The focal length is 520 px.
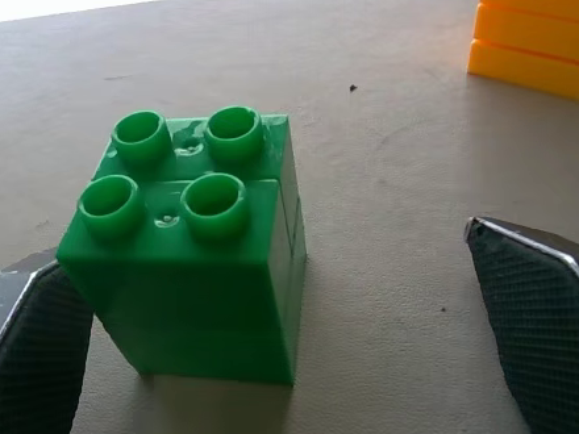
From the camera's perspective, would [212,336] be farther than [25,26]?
No

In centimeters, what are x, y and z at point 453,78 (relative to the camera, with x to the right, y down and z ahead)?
(4.8, -4.1, 15.8)

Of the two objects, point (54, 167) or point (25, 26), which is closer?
point (54, 167)

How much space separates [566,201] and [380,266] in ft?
0.144

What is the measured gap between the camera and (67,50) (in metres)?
0.204

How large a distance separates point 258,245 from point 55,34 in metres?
0.195

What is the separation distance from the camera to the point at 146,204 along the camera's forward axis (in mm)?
76

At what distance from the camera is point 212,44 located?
19.2 cm

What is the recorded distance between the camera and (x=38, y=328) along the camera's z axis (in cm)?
6.9

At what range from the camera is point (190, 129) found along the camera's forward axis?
0.089 m

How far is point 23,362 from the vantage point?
0.210 ft

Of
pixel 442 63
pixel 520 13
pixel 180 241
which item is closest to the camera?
pixel 180 241

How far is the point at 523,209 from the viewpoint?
11.8cm

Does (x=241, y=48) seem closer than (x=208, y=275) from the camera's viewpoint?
No

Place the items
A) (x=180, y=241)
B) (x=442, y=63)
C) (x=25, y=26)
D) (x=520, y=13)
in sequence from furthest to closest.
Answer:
1. (x=25, y=26)
2. (x=442, y=63)
3. (x=520, y=13)
4. (x=180, y=241)

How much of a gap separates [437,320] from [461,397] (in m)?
0.015

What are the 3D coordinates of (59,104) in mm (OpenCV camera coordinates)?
(-80, -39, 174)

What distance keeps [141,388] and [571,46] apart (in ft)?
0.429

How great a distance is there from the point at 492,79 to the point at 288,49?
0.067 meters

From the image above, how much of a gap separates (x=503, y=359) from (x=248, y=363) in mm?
43

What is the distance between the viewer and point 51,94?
18.0 centimetres

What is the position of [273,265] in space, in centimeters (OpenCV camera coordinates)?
(-0.2, 0.7, 7.2)

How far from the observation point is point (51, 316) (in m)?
0.074
